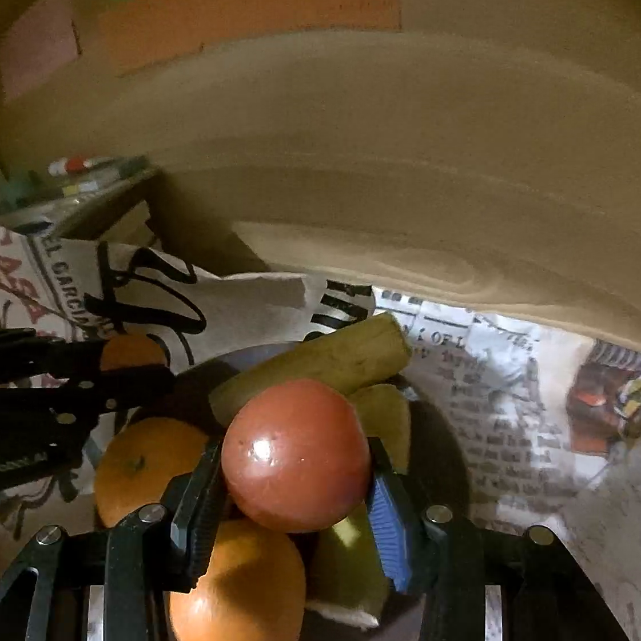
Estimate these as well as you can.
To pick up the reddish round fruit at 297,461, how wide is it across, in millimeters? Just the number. 42
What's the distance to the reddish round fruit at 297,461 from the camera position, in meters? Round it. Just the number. 0.09
